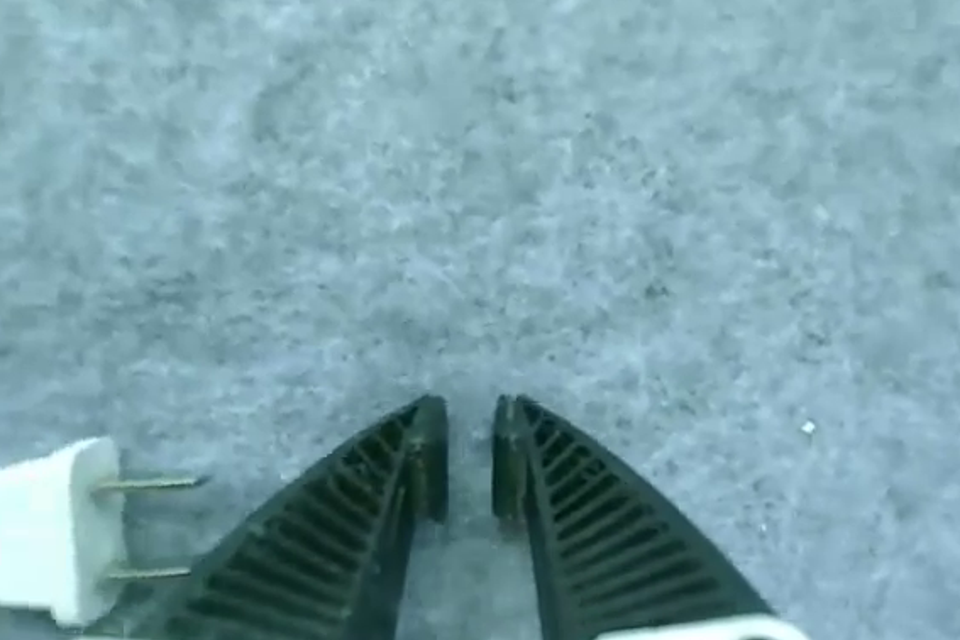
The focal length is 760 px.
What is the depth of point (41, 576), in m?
0.105
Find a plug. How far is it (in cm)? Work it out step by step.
Pixel: (22, 547)
Opposite edges: (74, 442), (74, 625)
Size in pixels = 625 - 442 = 183 px
Real size: about 2.5 cm
Distance from the camera = focal length * real size / size in pixels = 760 * 2.5 / 183 = 10.4 cm
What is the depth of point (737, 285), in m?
0.123
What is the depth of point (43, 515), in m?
0.104
